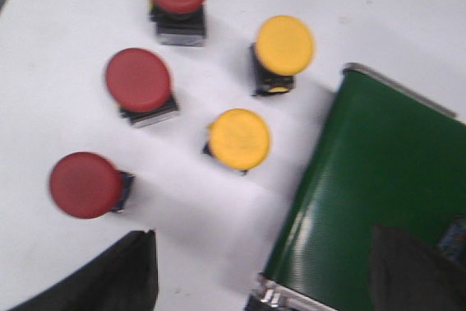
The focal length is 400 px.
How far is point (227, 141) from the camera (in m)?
0.244
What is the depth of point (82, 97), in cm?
30.3
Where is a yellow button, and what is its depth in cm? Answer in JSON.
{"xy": [283, 42], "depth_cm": 25.5}
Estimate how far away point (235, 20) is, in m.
0.327
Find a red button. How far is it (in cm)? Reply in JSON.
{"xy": [85, 180], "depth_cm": 22.8}
